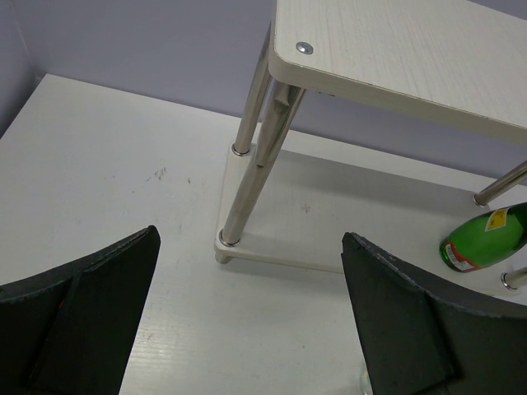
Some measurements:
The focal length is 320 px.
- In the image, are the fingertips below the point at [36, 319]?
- No.
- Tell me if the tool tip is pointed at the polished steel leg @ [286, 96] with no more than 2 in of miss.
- Yes.
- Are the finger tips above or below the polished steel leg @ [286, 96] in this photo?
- Below.
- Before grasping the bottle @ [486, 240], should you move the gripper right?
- Yes.
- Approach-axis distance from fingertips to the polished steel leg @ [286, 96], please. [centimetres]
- 11.9 cm.
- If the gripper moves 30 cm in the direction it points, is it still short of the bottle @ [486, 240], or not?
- No.
